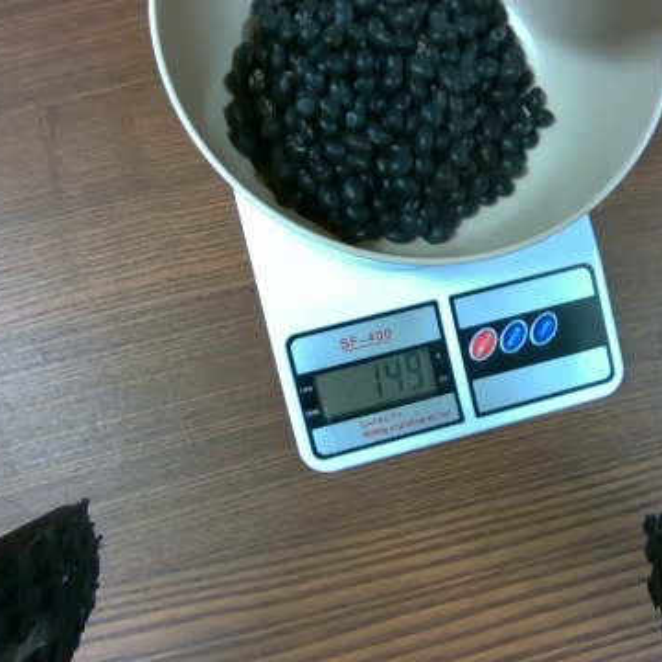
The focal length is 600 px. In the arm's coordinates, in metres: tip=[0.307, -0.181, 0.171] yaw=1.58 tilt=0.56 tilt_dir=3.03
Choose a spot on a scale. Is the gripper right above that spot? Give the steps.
Scale: pixel (536, 407)
Going straight down, the gripper lands at: (356, 448)
Offset right in the image ≈ 0.080 m
Offset up in the image ≈ 0.019 m
Image right, in the arm's axes = (cos(yaw), sin(yaw)) = (cos(1.58), sin(1.58)) = (-0.009, 1.000)
Image up, in the arm's axes = (-sin(yaw), cos(yaw)) = (-1.000, -0.009)
Move = offset right × image right + offset up × image up = 0.080 × (-0.009, 1.000) + 0.019 × (-1.000, -0.009) = (-0.020, 0.080) m
Target = tip + move = (0.307, -0.181) + (-0.020, 0.080) = (0.287, -0.101) m
Length of the move = √((-0.020)² + 0.080²) = 0.082 m
Lined up (within 0.02 m)? 0.082 ≥ 0.02, so no
